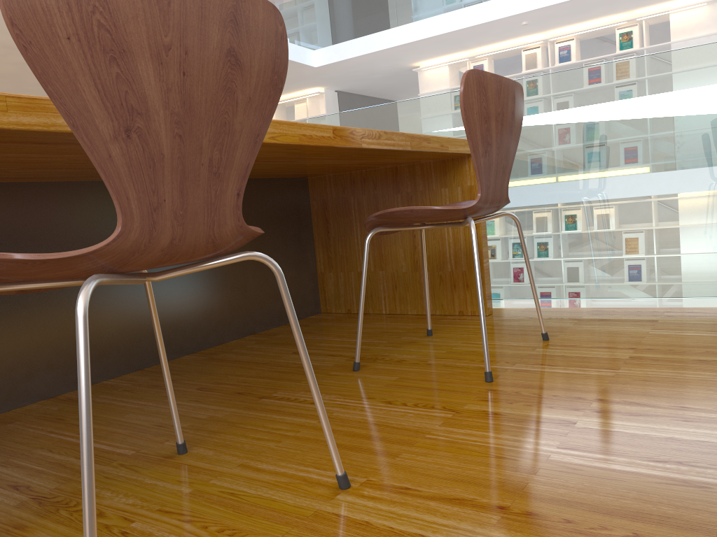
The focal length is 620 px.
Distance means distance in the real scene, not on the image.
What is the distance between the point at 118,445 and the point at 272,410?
0.31m

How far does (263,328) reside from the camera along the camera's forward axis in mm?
2268

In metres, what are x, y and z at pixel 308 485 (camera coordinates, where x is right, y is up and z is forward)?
(-0.08, -0.33, 0.94)

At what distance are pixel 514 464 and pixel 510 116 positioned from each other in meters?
0.91

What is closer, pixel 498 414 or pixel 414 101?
pixel 498 414

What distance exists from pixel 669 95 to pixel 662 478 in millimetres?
1438

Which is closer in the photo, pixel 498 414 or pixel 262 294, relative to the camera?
pixel 498 414

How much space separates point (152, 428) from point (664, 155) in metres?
1.67

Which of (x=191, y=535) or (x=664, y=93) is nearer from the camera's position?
(x=191, y=535)

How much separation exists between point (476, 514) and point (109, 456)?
0.70 metres

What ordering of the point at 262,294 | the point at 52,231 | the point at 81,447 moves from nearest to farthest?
the point at 81,447 → the point at 52,231 → the point at 262,294

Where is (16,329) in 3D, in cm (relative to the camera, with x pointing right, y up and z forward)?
(-85, -15, 154)

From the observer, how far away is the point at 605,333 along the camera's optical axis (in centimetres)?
173

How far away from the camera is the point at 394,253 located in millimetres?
2321

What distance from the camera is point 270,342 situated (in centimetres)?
206

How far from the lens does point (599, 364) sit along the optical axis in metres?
1.44

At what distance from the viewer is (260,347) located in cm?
199

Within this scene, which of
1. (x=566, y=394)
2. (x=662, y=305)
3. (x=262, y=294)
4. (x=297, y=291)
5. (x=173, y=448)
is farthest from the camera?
(x=662, y=305)

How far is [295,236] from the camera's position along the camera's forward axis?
7.96 feet

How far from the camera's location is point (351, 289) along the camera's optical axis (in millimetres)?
2454

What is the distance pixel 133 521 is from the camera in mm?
878

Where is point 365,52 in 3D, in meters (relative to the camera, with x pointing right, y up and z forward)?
(0.08, 2.71, 7.78)

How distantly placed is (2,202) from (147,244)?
1.05 m
